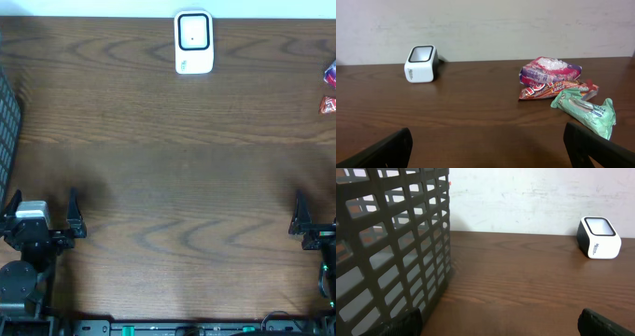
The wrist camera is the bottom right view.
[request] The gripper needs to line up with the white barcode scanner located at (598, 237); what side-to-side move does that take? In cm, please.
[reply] Right: 26.5 centimeters
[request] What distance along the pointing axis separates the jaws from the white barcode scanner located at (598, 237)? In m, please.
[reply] Roughly 0.348 meters
